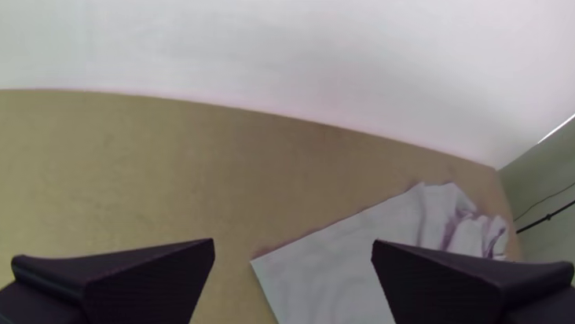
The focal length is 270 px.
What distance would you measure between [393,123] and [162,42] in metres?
0.374

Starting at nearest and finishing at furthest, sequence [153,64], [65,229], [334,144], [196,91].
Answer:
[65,229] → [153,64] → [196,91] → [334,144]

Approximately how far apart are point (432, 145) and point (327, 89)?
30.2 cm

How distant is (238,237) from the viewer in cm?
26.1

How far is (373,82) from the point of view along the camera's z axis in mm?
360

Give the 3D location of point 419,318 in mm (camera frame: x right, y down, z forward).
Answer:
(40, 47, 65)

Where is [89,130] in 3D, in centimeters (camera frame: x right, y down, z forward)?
(-22.0, -3.9, 24.3)

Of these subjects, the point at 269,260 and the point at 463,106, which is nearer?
the point at 269,260

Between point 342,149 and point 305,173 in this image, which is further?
point 342,149

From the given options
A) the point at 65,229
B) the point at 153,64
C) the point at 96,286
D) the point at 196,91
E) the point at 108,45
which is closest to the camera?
the point at 96,286

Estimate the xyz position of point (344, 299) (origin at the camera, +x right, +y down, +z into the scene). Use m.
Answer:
(0.062, 0.150, 0.266)

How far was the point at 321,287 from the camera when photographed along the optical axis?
263mm

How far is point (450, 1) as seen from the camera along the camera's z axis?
0.242 metres

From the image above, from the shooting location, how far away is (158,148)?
10.67 inches

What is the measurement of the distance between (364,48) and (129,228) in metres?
0.327

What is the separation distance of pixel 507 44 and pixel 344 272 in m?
0.424

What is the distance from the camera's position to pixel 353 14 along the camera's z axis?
0.264 metres

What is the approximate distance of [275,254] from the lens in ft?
0.867

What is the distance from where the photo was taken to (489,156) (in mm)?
635

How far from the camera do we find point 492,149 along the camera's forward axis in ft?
1.966

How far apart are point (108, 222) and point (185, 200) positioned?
0.273 ft

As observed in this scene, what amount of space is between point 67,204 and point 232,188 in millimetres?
179

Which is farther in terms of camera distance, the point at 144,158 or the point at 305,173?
the point at 305,173
